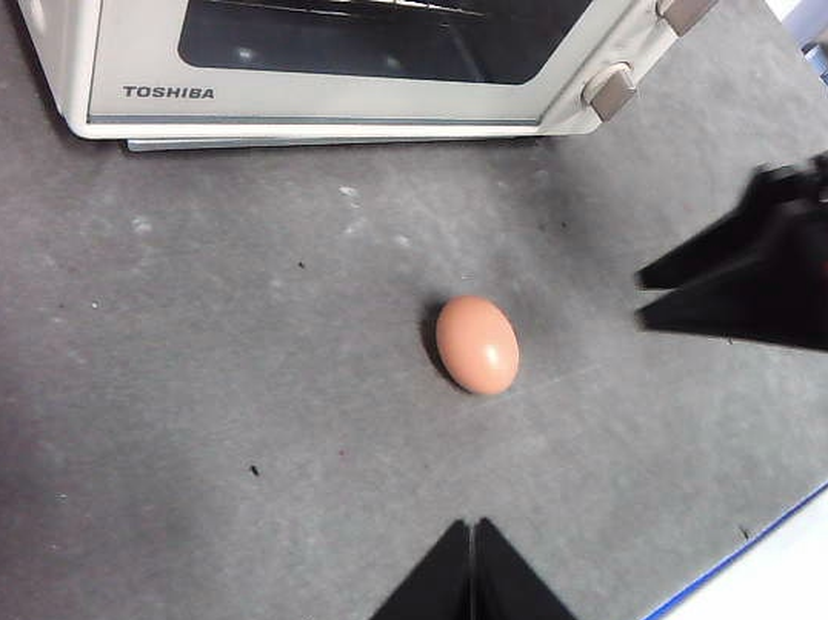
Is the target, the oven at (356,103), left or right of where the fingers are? left
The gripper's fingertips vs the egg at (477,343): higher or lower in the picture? Lower
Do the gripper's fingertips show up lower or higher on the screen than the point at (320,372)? Lower
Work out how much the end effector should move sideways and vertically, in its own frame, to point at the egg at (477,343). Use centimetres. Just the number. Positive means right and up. (0.1, -4.8)
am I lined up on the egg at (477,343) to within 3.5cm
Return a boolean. False
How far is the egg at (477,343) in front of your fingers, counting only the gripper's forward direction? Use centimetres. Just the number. 25.4
